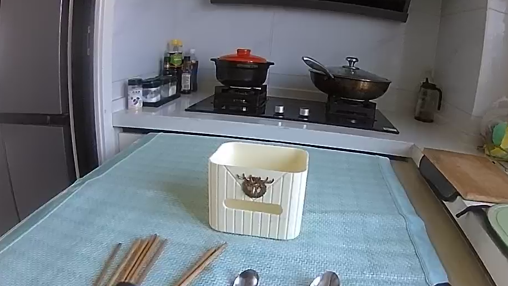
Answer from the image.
> Is the cream utensil holder at pixel [255, 182] too broad to fit between fingers with a 20 inches opening? Reply YES or NO.
NO
> Which side of the wooden cutting board at pixel [474, 175] is the cream utensil holder at pixel [255, 182] on in the image, left or right?
left
